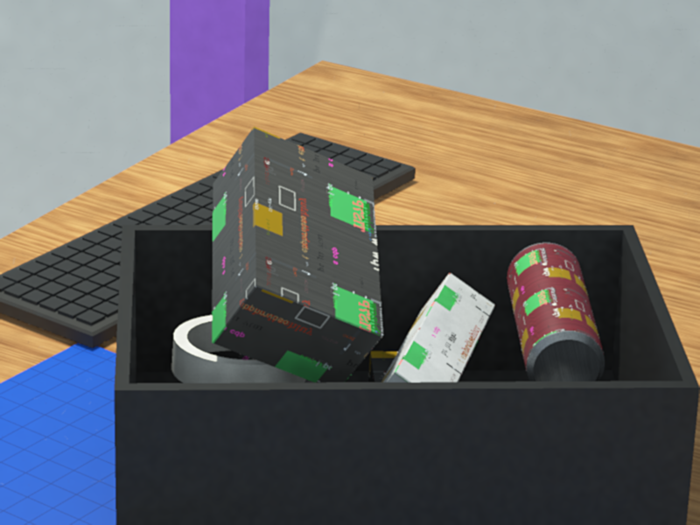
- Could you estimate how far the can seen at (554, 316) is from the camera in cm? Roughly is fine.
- About 168cm.
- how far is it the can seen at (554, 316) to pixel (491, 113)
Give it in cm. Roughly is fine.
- Best guess: 73cm.
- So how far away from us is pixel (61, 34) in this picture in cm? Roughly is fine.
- Depth: 463cm.
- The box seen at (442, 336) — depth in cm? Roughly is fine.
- Its depth is about 172cm.
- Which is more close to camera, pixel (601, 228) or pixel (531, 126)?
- It looks like pixel (601, 228) is nearer.
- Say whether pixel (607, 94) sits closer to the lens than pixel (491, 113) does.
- no
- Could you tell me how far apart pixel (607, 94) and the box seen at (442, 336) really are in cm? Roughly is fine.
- About 276cm.
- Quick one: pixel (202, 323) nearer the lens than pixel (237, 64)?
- yes
